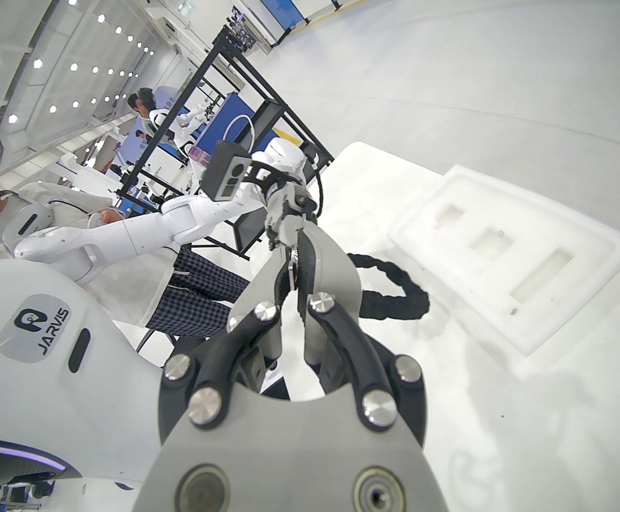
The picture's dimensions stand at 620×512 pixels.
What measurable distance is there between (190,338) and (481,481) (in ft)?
4.092

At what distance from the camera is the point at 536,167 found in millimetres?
911

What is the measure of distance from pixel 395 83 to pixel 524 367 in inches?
85.59

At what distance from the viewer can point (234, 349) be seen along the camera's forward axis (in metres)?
0.073

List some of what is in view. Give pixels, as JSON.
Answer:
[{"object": "black braided cable", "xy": [386, 300]}]

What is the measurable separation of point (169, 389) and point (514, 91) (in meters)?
1.770

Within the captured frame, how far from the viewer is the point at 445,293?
417 millimetres

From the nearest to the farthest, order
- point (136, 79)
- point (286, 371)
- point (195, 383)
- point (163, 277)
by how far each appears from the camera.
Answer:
point (195, 383)
point (286, 371)
point (163, 277)
point (136, 79)

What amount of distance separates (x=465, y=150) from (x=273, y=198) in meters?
1.304

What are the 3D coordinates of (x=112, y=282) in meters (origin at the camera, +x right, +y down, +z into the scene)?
(-0.643, 0.125, 0.754)

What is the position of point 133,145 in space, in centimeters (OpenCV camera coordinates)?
(-337.8, -199.1, 445.8)

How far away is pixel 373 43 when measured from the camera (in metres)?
2.333

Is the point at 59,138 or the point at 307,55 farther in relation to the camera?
the point at 59,138

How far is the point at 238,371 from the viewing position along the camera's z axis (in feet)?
0.233

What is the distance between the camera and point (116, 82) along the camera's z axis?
17.266ft

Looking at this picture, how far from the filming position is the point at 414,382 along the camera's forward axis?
0.215ft

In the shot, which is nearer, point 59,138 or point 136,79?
point 59,138

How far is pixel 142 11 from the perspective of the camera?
460.3cm
